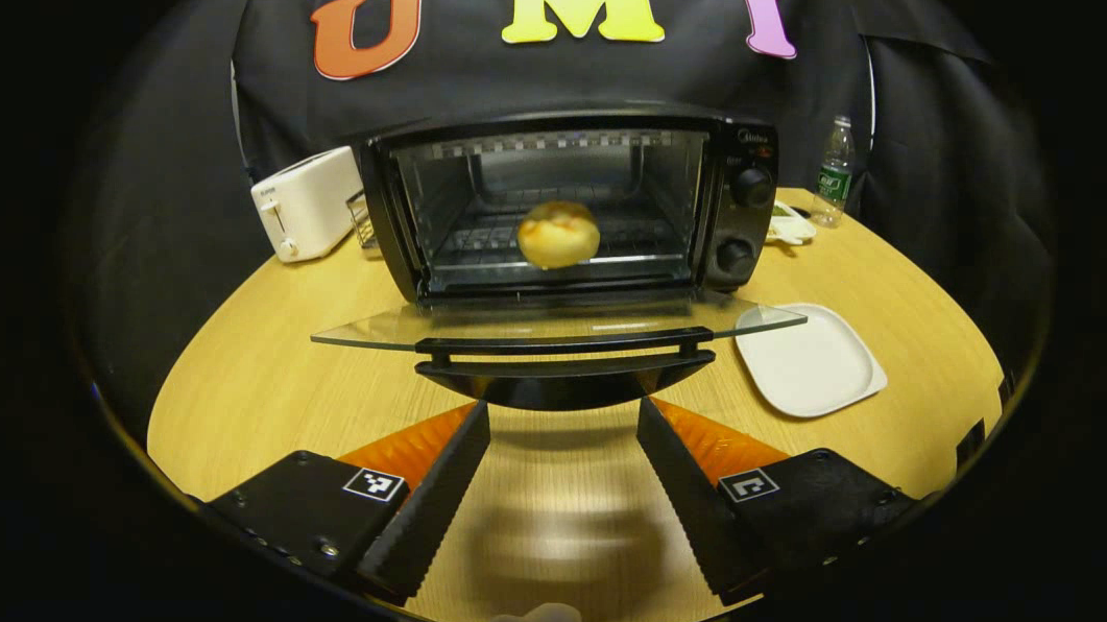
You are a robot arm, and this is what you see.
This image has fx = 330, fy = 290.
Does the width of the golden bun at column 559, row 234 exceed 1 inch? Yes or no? yes
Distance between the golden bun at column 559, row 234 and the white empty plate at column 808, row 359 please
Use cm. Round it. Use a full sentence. The direct distance between the golden bun at column 559, row 234 and the white empty plate at column 808, row 359 works out to 24 centimetres.
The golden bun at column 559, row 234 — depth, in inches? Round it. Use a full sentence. In this image, the depth of the golden bun at column 559, row 234 is roughly 10 inches.
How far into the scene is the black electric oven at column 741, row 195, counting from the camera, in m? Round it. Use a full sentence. The camera sees the black electric oven at column 741, row 195 at a depth of 0.22 metres.
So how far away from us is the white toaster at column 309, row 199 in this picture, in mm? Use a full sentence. Along the camera's viewing axis, the white toaster at column 309, row 199 is 343 millimetres out.
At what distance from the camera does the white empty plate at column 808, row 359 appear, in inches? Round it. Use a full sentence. Along the camera's viewing axis, the white empty plate at column 808, row 359 is 9 inches out.
